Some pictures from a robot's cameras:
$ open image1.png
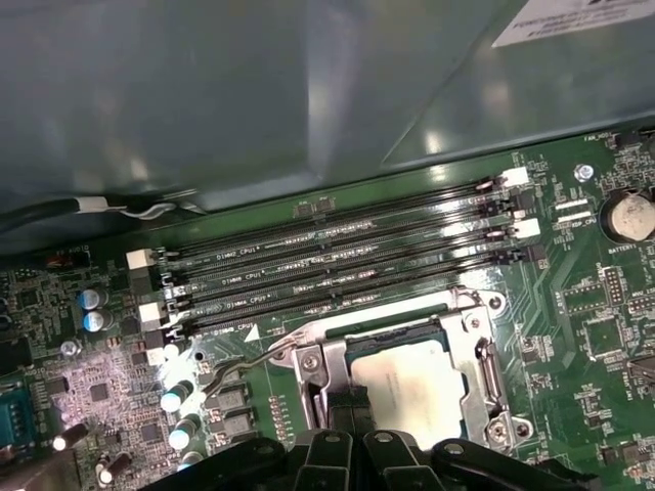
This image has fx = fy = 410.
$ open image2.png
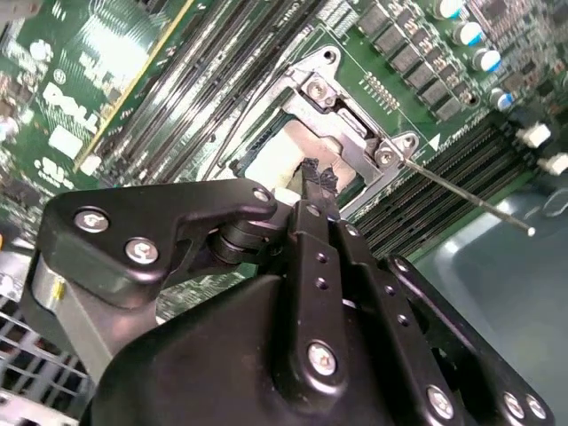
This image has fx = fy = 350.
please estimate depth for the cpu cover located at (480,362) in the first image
about 0.167 m
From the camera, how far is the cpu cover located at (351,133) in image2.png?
about 0.160 m
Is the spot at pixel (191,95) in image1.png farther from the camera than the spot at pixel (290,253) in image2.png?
no
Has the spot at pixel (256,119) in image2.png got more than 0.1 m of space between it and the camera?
yes
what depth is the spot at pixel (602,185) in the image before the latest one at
about 0.177 m
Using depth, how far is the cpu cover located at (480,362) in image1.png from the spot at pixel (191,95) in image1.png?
about 0.149 m
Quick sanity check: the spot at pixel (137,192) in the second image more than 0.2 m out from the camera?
no
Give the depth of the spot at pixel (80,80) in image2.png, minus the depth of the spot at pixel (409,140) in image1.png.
0.027 m
